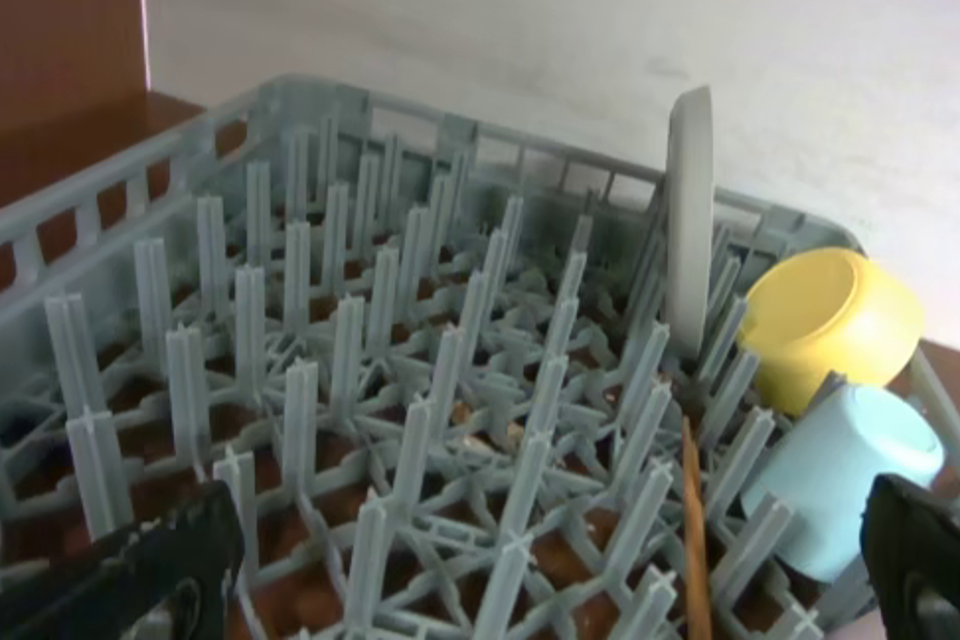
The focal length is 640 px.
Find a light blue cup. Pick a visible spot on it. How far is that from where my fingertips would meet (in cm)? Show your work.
Where the fingertips would meet: pixel (550, 513), depth ~ 9.5 cm
Light blue cup: pixel (864, 435), depth ~ 30.3 cm
Ahead = object depth - fingertip depth = 30.3 - 9.5 = 20.8 cm
Right of the fingertips ~ 14.7 cm
Down from the fingertips ~ 3.7 cm
Distance = sqrt(ahead**2 + right**2 + down**2) = sqrt(20.8**2 + 14.7**2 + 3.7**2) = 25.7 cm
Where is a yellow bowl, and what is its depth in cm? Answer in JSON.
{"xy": [834, 320], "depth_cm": 38.5}
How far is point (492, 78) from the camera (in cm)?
59.9
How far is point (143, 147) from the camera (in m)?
0.379
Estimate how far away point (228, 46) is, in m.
0.642
